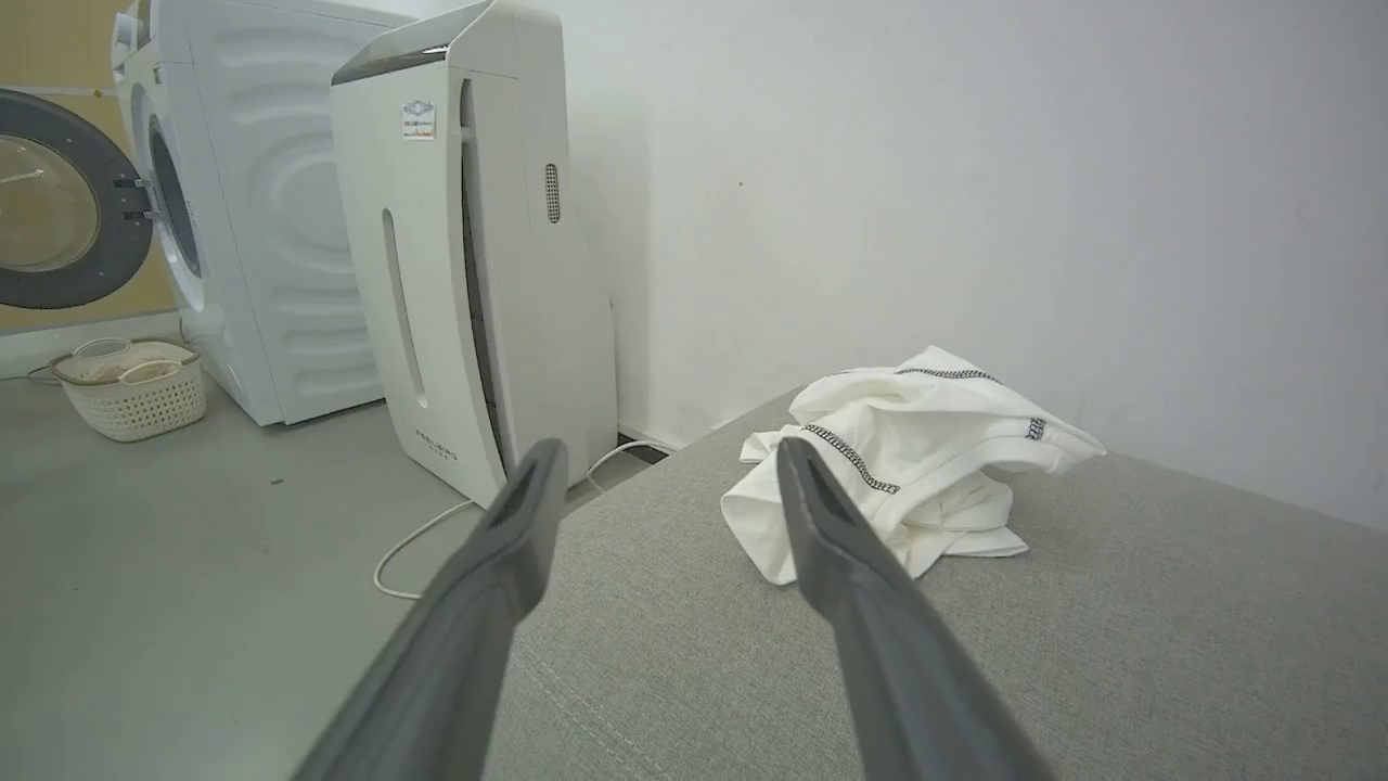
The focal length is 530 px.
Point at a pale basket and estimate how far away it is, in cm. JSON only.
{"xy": [136, 397], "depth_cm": 119.3}
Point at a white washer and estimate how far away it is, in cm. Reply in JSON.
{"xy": [248, 216], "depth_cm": 113.8}
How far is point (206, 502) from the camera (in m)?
1.056
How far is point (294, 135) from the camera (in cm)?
113.8
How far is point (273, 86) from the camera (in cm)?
108.0
